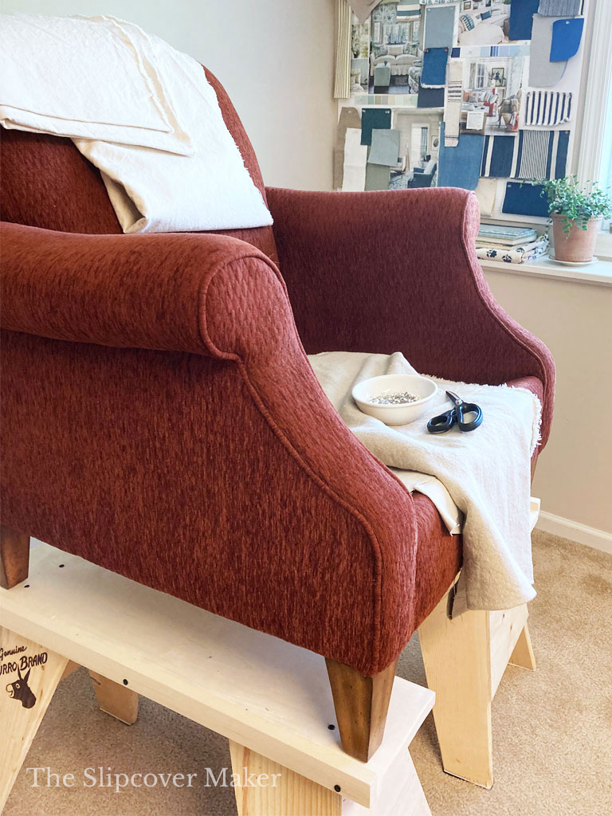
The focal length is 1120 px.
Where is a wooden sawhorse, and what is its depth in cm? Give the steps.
Location: (472, 676)
Opposite edges: (455, 774), (531, 500)
Span in pixels = sqrt((531 - 455)^2 + (774 - 500)^2) = 284 px
True span: about 50.3 cm
Distance from the camera = focal length * true span / span in pixels = 1120 * 50.3 / 284 = 198.4 cm
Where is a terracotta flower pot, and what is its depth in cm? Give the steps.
Location: (574, 239)
Opposite edges: (554, 243), (597, 236)
Span in pixels = sqrt((597 - 554)^2 + (243 - 236)^2) = 44 px
True span: about 10.3 cm
Distance from the camera = focal length * true span / span in pixels = 1120 * 10.3 / 44 = 262.2 cm
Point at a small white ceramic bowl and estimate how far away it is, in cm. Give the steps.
Location: (392, 387)
Opposite edges: (354, 399), (437, 393)
Span in pixels = sqrt((437 - 354)^2 + (399 - 393)^2) = 83 px
True span: about 14.4 cm
Distance from the camera = focal length * true span / span in pixels = 1120 * 14.4 / 83 = 194.3 cm
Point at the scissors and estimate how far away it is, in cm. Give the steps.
Location: (456, 416)
Opposite edges: (427, 426), (480, 408)
Span in pixels = sqrt((480 - 427)^2 + (426 - 408)^2) = 56 px
True span: about 9.2 cm
Distance from the camera = focal length * true span / span in pixels = 1120 * 9.2 / 56 = 184.0 cm
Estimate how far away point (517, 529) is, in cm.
184.6
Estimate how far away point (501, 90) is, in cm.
285.5
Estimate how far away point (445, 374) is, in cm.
219.1
